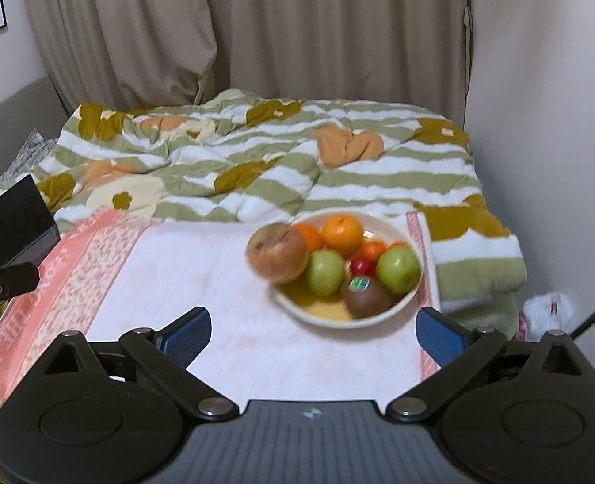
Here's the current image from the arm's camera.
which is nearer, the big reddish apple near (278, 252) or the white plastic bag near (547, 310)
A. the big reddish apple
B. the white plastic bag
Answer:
A
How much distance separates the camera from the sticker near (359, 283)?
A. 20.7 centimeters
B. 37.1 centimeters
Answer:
B
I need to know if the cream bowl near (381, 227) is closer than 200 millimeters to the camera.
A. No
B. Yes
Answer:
A
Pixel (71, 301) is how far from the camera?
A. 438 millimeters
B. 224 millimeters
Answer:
A
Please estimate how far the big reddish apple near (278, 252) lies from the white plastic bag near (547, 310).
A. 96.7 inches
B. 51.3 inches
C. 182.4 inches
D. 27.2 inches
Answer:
D
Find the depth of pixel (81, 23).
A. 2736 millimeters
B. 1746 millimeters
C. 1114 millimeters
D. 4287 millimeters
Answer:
C
